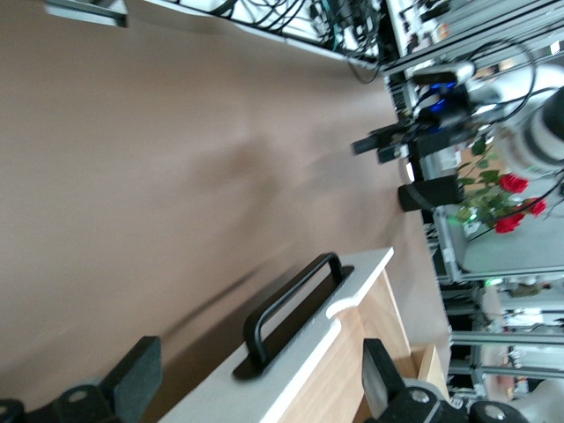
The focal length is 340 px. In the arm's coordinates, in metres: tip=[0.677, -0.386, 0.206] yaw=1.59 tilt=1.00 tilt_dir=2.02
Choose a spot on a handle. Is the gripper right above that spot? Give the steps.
Handle: pixel (270, 306)
Where the gripper would land: (69, 332)
Offset right in the picture ≈ 0.102 m
Offset up in the picture ≈ 0.019 m
Picture right, in the arm's axes = (cos(yaw), sin(yaw)) = (cos(1.59), sin(1.59)) = (-0.019, 1.000)
Picture up, in the arm's axes = (-sin(yaw), cos(yaw)) = (-1.000, -0.019)
Move = offset right · picture right + offset up · picture up = 0.102 · (-0.019, 1.000) + 0.019 · (-1.000, -0.019) = (-0.021, 0.102) m
Target = tip + move = (0.677, -0.386) + (-0.021, 0.102) = (0.656, -0.284) m
Length of the move = √((-0.021)² + 0.102²) = 0.104 m
Lined up (within 0.02 m)? 0.104 ≥ 0.02, so no
